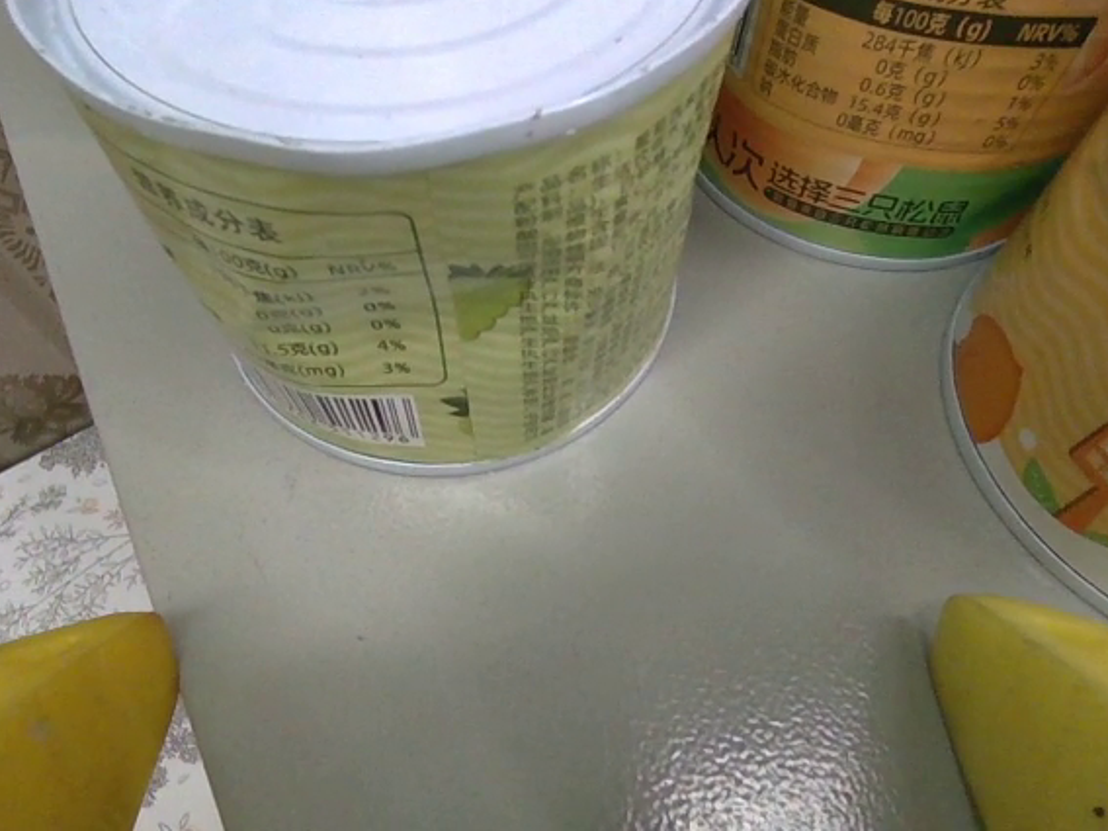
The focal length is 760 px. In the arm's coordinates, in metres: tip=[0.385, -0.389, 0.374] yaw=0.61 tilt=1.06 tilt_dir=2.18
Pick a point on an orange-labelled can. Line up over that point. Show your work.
Orange-labelled can: pixel (923, 69)
Where the gripper would land: (552, 648)
Gap right in the image ≈ 0.048 m
Gap up in the image ≈ 0.059 m
Image right, in the arm's axes = (cos(yaw), sin(yaw)) = (cos(0.61), sin(0.61)) = (0.820, 0.573)
Image up, in the arm's axes = (-sin(yaw), cos(yaw)) = (-0.573, 0.820)
Move = gap right × image right + gap up × image up = 0.048 × (0.820, 0.573) + 0.059 × (-0.573, 0.820) = (0.006, 0.076) m
Target = tip + move = (0.385, -0.389) + (0.006, 0.076) = (0.391, -0.313) m
Length of the move = √(0.006² + 0.076²) = 0.076 m
Lined up before the move (within 0.02 m)? 0.076 ≥ 0.02, so no
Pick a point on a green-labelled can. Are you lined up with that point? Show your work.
Green-labelled can: pixel (397, 167)
Where the gripper would land: (552, 648)
Gap right in the image ≈ -0.011 m
Gap up in the image ≈ 0.020 m
Image right, in the arm's axes = (cos(yaw), sin(yaw)) = (cos(0.61), sin(0.61)) = (0.820, 0.573)
Image up, in the arm's axes = (-sin(yaw), cos(yaw)) = (-0.573, 0.820)
Move = gap right × image right + gap up × image up = -0.011 × (0.820, 0.573) + 0.020 × (-0.573, 0.820) = (-0.020, 0.010) m
Target = tip + move = (0.385, -0.389) + (-0.020, 0.010) = (0.365, -0.379) m
Length of the move = √((-0.020)² + 0.010²) = 0.022 m
Lined up (within 0.02 m)? 0.022 ≥ 0.02, so no
